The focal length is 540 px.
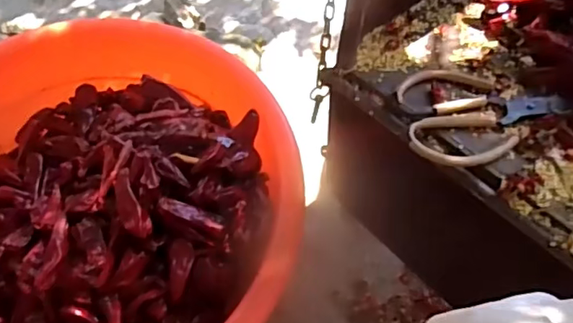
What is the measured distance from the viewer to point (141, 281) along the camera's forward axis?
2.107 feet

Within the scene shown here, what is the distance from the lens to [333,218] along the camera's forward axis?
83.6 centimetres

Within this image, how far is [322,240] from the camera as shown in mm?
824

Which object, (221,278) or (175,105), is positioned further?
(175,105)

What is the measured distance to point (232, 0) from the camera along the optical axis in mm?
1259

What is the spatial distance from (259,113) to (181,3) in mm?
526

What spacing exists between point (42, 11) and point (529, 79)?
1.039 metres

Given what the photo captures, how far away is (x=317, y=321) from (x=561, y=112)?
43.3cm

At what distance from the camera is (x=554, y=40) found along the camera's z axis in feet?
1.845

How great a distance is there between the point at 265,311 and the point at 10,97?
0.543 meters

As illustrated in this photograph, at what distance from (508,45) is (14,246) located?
2.090ft

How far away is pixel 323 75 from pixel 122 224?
29.3cm

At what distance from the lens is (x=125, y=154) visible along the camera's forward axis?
67.8cm

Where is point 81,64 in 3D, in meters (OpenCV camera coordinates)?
(-0.343, -0.160, 0.857)

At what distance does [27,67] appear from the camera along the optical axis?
812 mm

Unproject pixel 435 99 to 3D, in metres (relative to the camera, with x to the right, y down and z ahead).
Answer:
(0.136, -0.059, 0.551)

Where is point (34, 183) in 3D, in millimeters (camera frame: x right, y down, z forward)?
(-394, 34, 793)

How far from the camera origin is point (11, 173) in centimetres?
79.4

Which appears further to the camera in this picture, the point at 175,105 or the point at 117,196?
the point at 175,105

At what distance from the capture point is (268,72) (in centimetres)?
110.6
